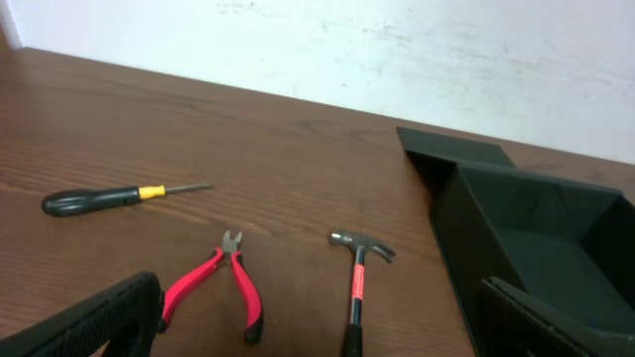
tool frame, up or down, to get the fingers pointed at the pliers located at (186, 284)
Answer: To aim directly at the pliers located at (186, 284), the end effector must shift, in its own frame, down.
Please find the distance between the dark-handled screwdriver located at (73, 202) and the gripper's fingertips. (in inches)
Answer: 11.8 inches, roughly.
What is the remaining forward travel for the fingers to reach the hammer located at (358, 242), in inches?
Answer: 7.6 inches in the pointing direction.
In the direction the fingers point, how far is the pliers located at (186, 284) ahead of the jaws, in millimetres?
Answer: 121 millimetres along the approach axis.
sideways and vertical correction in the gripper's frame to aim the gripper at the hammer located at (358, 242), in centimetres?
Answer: To center the hammer located at (358, 242) on the tool axis, the gripper moves 3.9 centimetres to the right and 12.7 centimetres down.
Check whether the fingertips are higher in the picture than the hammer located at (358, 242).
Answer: No.
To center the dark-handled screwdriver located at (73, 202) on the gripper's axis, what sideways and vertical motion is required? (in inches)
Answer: Move the gripper 8.9 inches to the left and 3.0 inches down.
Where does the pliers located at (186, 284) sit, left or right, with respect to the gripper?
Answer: Left for the pliers located at (186, 284).
